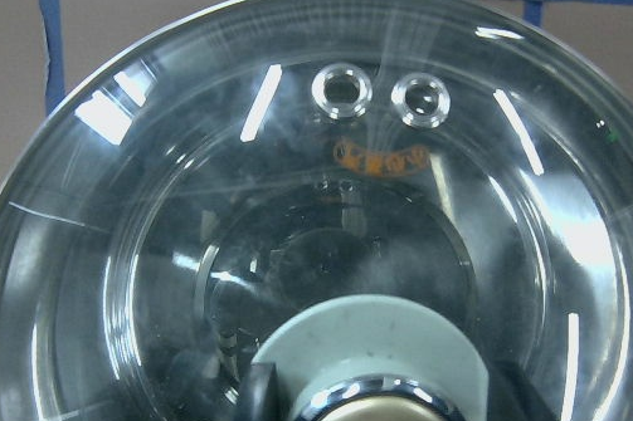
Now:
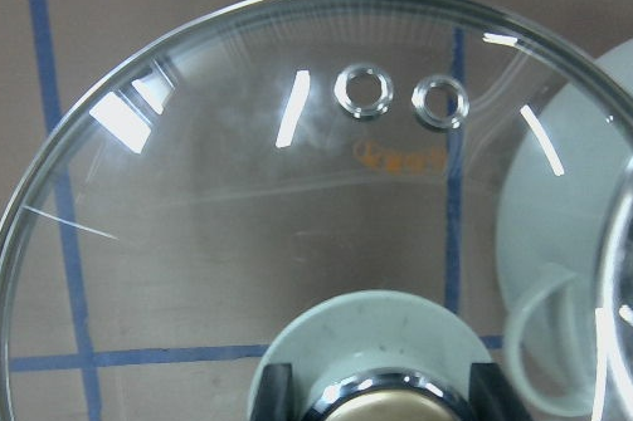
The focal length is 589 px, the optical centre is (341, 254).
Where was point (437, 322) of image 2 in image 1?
moved
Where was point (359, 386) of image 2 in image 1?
moved
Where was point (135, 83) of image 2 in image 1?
moved
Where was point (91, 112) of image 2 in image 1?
moved
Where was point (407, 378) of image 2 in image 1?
moved
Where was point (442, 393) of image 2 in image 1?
moved
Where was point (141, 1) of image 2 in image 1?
out of view
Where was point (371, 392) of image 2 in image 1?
moved
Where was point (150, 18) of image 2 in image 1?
out of view
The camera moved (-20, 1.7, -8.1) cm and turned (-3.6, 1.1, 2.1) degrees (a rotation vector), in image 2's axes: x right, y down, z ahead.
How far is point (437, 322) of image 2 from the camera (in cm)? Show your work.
Match in image 1: it moved, so can't triangulate
Estimated depth ≈ 15.9 cm
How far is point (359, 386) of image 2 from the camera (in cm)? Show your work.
Match in image 1: it moved, so can't triangulate
Estimated depth ≈ 13.3 cm
